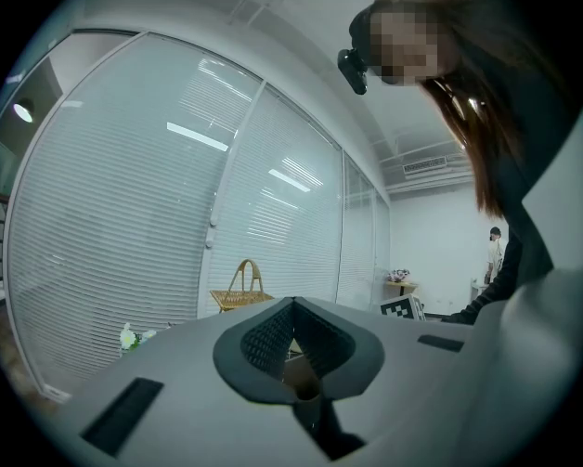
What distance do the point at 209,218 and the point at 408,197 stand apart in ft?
12.271

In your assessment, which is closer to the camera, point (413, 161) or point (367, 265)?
point (367, 265)

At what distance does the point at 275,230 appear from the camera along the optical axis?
80.6 centimetres

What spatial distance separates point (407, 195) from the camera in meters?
2.630

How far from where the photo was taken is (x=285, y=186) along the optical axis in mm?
872

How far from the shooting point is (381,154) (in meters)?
2.508

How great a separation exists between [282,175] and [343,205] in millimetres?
747

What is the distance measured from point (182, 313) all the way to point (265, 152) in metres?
0.950

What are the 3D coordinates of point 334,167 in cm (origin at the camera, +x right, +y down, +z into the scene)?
(43.3, -66.3, 129.4)

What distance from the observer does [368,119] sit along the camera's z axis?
6.119 ft

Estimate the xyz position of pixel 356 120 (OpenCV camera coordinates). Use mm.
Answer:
(1142, -2015, 1945)

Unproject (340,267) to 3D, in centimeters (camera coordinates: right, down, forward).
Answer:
(44.3, 31.5, 121.9)

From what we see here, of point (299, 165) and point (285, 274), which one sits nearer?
point (285, 274)

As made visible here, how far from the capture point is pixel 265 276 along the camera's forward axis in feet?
2.458

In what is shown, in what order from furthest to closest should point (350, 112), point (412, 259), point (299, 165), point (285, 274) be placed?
point (412, 259) > point (350, 112) > point (299, 165) > point (285, 274)

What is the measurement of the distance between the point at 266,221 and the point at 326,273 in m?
0.662

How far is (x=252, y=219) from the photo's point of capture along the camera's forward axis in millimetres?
715

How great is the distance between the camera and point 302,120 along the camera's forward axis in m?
1.031

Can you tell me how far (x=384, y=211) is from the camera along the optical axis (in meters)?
2.467

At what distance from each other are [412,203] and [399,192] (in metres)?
0.416

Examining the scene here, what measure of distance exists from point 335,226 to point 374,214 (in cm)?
120.8

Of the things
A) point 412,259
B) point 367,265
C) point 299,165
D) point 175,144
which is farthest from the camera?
point 412,259

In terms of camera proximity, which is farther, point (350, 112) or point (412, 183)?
point (412, 183)
